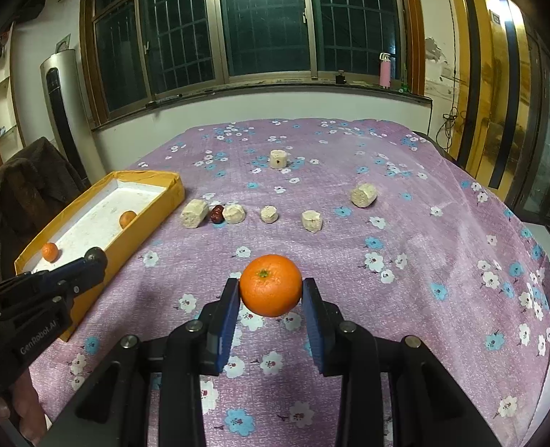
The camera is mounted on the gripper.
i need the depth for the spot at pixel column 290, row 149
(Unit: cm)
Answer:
47.8 centimetres.
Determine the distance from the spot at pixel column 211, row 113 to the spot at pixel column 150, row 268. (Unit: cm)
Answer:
135.3 centimetres.
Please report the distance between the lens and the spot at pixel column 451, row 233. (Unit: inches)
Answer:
8.6 inches.
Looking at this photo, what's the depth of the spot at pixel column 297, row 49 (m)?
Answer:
1.072 metres.
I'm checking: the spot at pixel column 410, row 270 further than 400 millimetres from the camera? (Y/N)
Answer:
N.
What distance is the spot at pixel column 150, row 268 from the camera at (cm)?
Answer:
22.6 centimetres.
